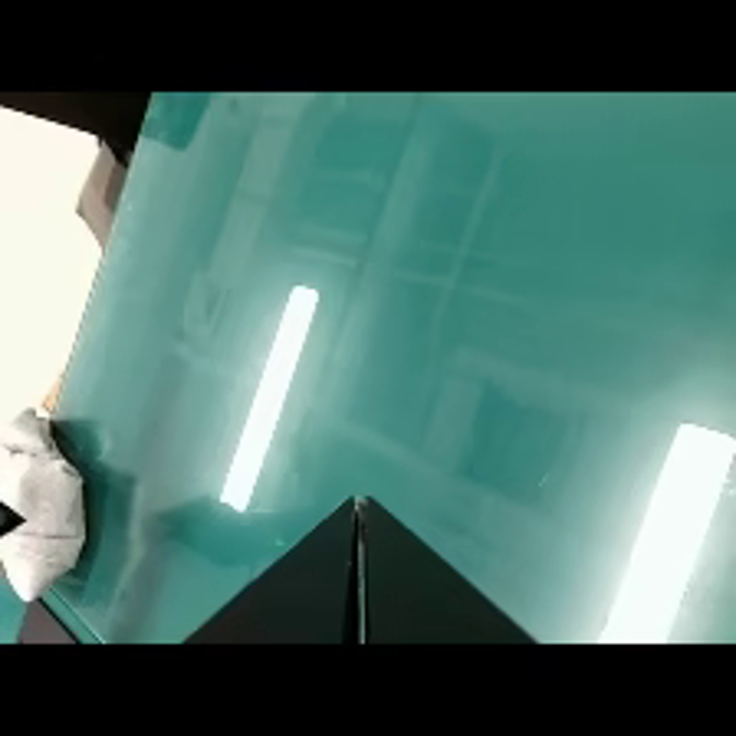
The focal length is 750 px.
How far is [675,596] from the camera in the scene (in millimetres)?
401

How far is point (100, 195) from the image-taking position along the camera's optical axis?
1.971 metres

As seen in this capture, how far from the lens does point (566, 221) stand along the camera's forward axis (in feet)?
1.571

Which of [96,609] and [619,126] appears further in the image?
[96,609]

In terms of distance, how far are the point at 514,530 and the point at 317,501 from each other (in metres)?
0.173

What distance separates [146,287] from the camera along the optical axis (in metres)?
0.824

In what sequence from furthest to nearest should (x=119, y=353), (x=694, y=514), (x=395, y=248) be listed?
1. (x=119, y=353)
2. (x=395, y=248)
3. (x=694, y=514)

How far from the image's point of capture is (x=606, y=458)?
0.437 m

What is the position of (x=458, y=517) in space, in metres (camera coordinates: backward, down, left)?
(-0.499, 0.072, -0.092)

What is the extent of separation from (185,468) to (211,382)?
0.280 feet

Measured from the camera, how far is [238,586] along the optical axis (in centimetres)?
63.8

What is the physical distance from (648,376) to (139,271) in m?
0.581

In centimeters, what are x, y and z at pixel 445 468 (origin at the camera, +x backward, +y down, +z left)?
(-51.2, 4.0, -8.5)

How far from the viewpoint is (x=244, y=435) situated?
0.665 m

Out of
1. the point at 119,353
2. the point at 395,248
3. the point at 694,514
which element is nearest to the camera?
the point at 694,514

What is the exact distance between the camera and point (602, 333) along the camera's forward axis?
0.451 meters

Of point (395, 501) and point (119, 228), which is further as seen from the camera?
point (119, 228)

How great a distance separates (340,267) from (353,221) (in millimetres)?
39

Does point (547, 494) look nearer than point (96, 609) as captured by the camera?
Yes

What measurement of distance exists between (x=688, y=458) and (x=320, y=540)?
0.332 metres

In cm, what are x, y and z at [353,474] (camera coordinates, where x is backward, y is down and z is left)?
(-57.0, 5.0, -2.5)

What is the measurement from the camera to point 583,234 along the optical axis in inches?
18.48

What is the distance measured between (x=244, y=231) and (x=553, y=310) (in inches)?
13.54
